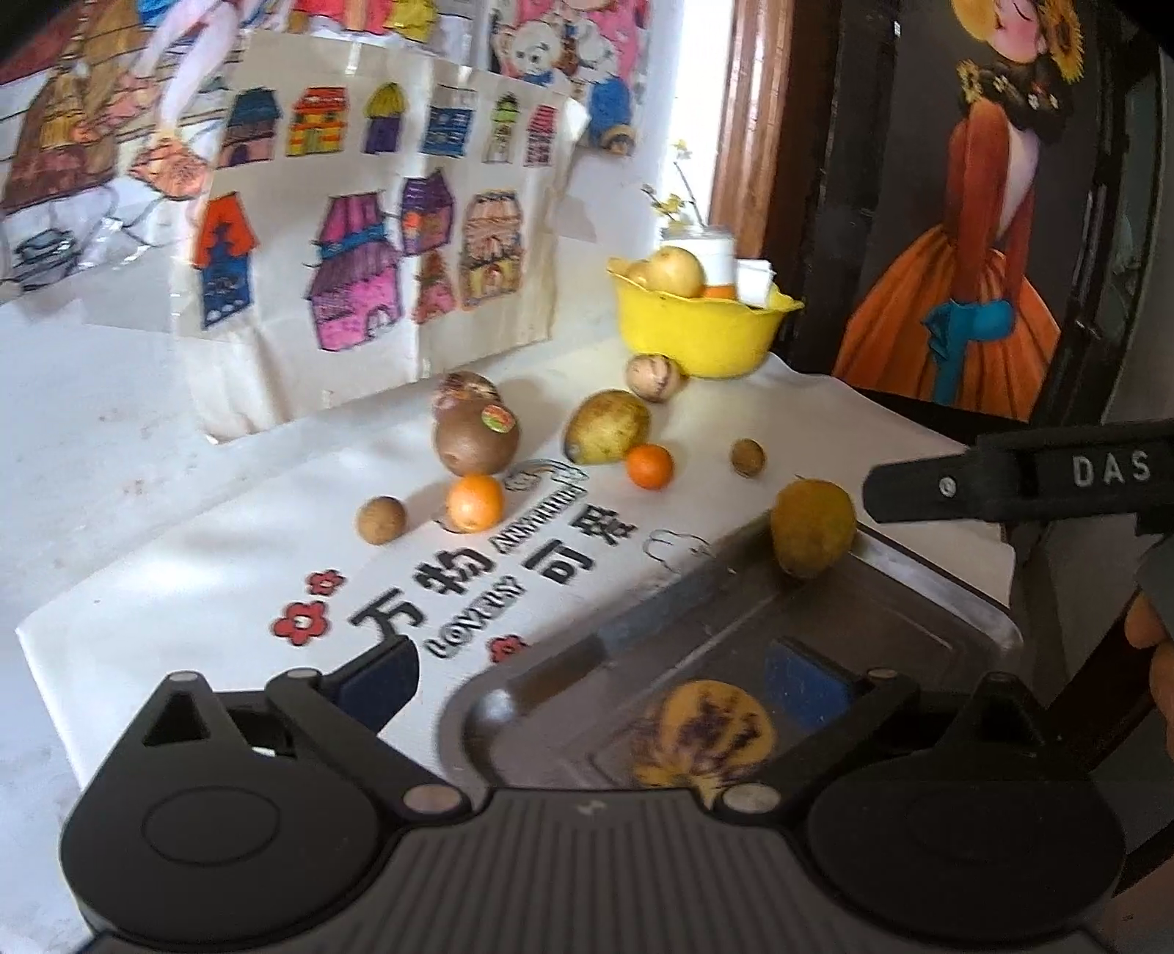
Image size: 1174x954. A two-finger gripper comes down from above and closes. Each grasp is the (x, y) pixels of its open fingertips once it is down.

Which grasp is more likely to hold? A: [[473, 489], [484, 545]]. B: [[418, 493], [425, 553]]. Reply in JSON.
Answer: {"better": "A", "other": "misses"}

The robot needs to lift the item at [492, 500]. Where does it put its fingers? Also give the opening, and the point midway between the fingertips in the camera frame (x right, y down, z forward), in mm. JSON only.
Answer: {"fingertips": [[431, 544], [519, 492]], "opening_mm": 72, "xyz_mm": [-68, 5, 320]}

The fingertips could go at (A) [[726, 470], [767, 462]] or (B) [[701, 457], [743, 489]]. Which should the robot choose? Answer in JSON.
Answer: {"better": "A", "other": "misses"}

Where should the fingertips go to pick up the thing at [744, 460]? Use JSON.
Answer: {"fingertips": [[723, 451], [768, 480]]}

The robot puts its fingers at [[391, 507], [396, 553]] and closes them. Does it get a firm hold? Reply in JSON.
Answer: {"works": true}

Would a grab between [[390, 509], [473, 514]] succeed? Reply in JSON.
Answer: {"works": false, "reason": "slips"}

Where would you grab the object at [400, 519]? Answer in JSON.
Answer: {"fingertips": [[348, 537], [418, 525]]}

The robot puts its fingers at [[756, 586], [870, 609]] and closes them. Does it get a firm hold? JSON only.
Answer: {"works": false, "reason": "misses"}

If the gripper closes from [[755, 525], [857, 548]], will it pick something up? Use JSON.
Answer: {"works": true}

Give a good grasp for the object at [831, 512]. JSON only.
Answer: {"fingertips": [[751, 517], [860, 565]]}

